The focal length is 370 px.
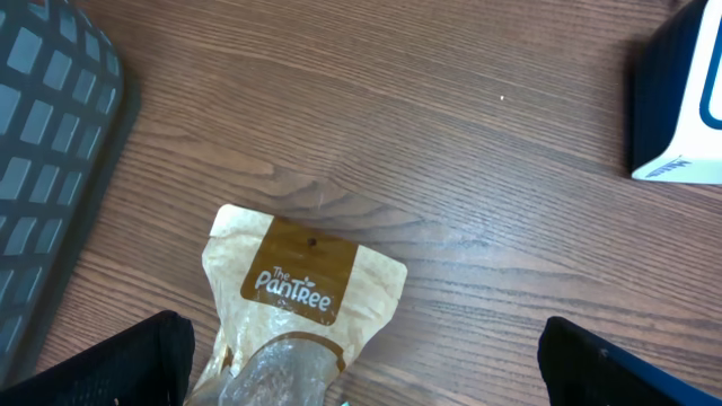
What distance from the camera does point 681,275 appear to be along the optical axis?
0.283 meters

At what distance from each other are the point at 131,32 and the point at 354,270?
298 millimetres

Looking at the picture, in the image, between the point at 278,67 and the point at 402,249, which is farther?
the point at 278,67

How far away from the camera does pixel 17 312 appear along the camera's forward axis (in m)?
0.253

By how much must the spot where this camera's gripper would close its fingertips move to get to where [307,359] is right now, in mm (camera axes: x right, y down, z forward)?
(-36, 69, 148)

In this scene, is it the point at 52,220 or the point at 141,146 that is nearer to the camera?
the point at 52,220

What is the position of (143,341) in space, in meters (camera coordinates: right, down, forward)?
(-0.048, 0.030, 0.079)

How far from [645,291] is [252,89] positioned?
36.2 cm

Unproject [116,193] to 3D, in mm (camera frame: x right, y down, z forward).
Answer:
(-212, -9, 314)

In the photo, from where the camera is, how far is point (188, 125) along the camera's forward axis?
0.318 meters

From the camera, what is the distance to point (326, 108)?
31.4 centimetres

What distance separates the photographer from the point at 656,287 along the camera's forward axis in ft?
0.929

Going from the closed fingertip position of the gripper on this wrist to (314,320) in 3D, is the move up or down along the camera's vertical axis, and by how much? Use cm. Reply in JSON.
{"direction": "down", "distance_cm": 4.5}

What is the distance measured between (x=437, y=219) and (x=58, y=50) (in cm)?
27.7

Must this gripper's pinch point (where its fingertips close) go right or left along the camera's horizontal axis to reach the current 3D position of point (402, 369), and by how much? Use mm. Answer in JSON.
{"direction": "right", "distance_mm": 32}

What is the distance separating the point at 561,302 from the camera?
0.936 ft

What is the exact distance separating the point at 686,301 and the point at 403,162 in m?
0.244

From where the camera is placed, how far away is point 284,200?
0.306m

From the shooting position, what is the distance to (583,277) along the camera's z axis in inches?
11.29

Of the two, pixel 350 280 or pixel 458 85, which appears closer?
pixel 350 280

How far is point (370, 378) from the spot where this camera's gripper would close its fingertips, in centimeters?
21.6

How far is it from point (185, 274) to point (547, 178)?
30.8cm

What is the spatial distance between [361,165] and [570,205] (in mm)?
173

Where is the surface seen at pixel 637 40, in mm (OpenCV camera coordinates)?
(234, -139, 308)

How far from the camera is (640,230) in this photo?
0.289m
